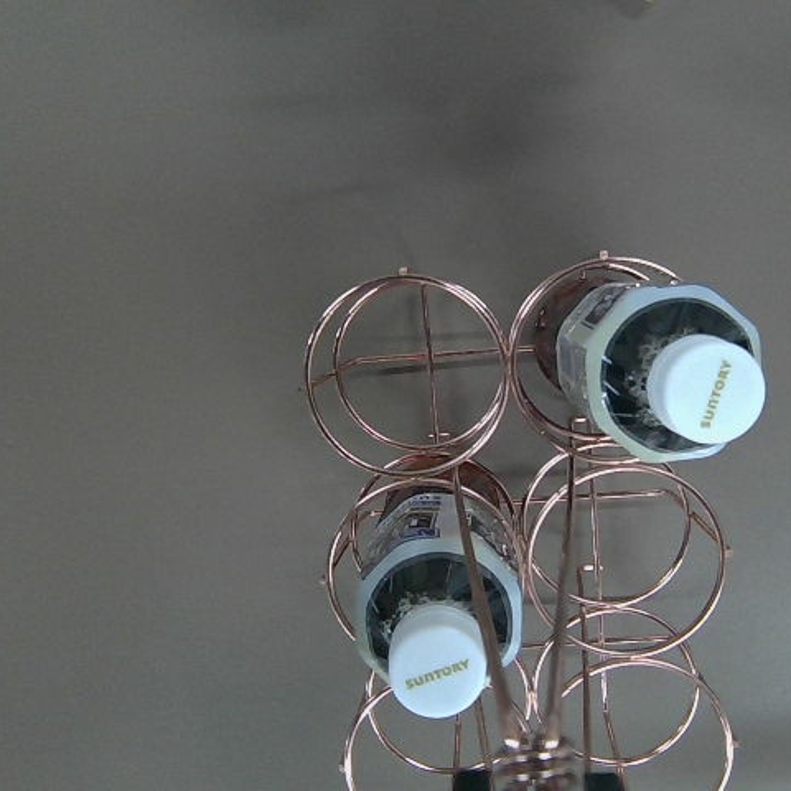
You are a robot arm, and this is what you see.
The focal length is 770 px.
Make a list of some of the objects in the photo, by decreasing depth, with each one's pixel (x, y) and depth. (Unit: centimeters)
1. bottle with white cap: [668, 373], 25.9 cm
2. bottle with white cap: [417, 627], 25.8 cm
3. copper wire bottle rack: [544, 722], 22.8 cm

